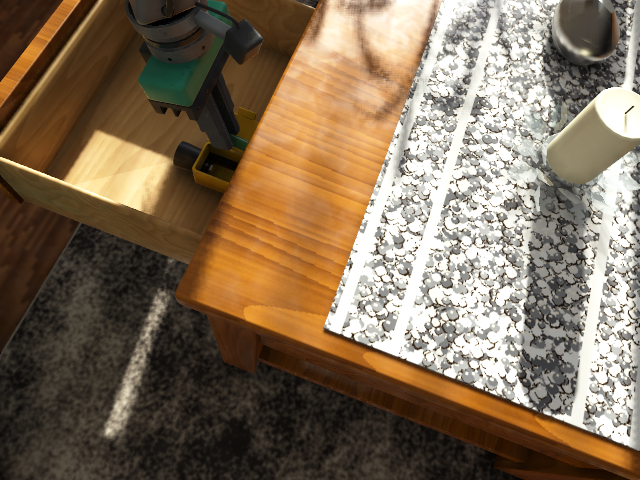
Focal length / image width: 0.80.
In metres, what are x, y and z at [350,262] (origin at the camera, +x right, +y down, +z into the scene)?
(0.029, 0.022, 0.494)

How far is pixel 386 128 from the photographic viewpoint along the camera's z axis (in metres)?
0.56

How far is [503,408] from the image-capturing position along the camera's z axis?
46.4cm

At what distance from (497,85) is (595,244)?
20.9 centimetres

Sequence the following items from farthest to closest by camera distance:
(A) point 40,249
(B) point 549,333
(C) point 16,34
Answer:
(C) point 16,34 > (A) point 40,249 > (B) point 549,333

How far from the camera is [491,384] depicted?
46.8cm

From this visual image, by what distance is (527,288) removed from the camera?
0.51 metres

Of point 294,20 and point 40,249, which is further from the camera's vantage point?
point 40,249

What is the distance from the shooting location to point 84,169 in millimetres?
692

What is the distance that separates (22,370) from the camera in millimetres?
855

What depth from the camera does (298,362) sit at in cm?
79.7

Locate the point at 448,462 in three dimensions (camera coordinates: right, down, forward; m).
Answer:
(0.220, 0.382, 0.884)

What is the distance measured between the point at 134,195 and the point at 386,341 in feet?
1.33

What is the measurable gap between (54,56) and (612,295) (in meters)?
0.68

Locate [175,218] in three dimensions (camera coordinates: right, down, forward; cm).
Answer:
(-19.1, -2.8, 68.3)

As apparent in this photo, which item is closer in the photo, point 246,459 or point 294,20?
point 294,20

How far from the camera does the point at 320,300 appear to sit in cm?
48.0

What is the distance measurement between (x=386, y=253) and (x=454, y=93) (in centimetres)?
21.4

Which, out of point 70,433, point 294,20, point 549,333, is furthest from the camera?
point 70,433

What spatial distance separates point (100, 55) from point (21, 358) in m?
0.52

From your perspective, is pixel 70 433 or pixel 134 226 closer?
pixel 134 226

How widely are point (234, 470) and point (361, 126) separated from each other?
602 millimetres

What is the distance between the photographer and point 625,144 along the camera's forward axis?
46.2cm
